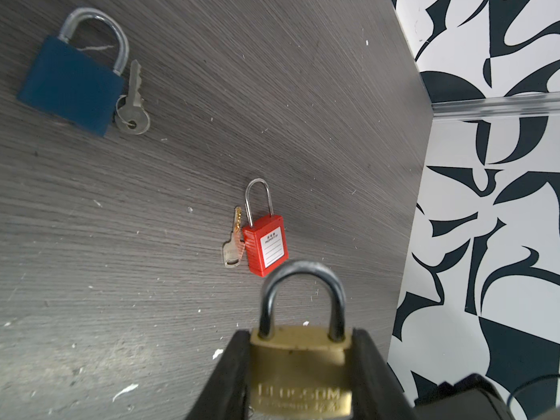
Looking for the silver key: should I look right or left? left
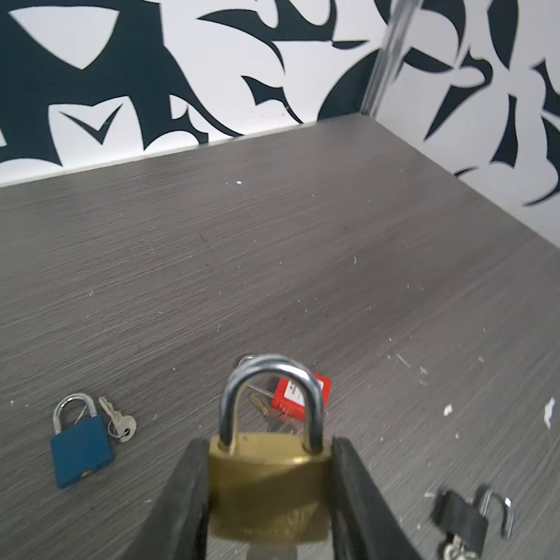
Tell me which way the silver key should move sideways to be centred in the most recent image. right
